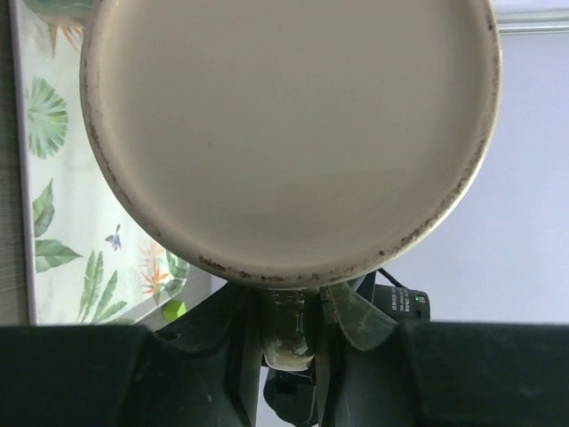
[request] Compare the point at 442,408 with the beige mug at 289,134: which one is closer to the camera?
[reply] Looks like the point at 442,408.
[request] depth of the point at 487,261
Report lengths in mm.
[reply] Roughly 717 millimetres from the viewpoint.
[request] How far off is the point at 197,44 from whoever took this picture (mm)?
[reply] It's about 98 millimetres away.
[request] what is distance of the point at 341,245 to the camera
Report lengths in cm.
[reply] The point at 341,245 sits about 9.2 centimetres away.
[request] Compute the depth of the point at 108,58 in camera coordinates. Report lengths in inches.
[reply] That's 3.8 inches.
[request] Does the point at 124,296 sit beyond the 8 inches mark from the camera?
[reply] Yes.
